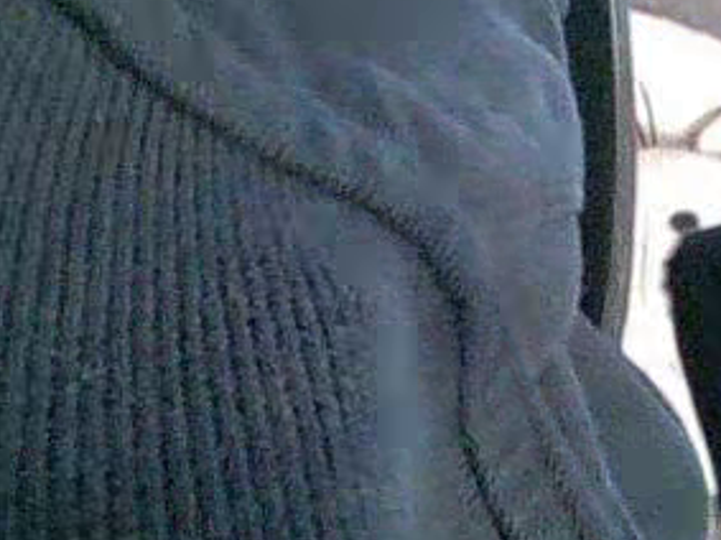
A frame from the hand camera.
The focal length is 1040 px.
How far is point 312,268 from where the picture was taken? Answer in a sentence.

Along the camera's viewing axis, point 312,268 is 8 centimeters out.

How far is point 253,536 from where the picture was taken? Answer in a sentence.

Along the camera's viewing axis, point 253,536 is 7 centimeters out.

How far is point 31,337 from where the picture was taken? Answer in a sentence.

Along the camera's viewing axis, point 31,337 is 7 centimeters out.

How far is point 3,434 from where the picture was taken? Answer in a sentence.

Along the camera's viewing axis, point 3,434 is 7 centimeters out.

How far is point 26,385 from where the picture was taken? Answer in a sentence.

Along the camera's viewing axis, point 26,385 is 7 centimeters out.

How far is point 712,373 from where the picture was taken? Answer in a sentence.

Along the camera's viewing axis, point 712,373 is 9 centimeters out.

